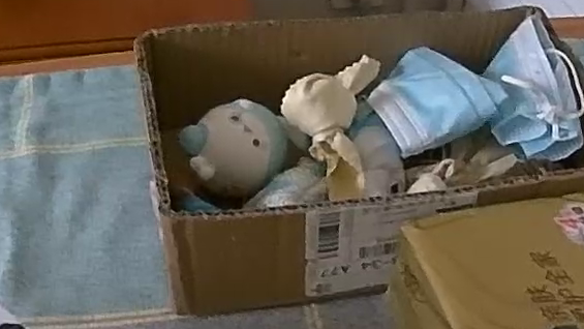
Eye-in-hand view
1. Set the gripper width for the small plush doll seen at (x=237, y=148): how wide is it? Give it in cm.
4.9
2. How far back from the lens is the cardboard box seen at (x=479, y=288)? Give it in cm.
28.1
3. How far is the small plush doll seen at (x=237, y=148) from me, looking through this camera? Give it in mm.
358
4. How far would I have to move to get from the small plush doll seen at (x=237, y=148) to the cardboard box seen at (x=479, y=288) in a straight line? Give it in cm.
13.3
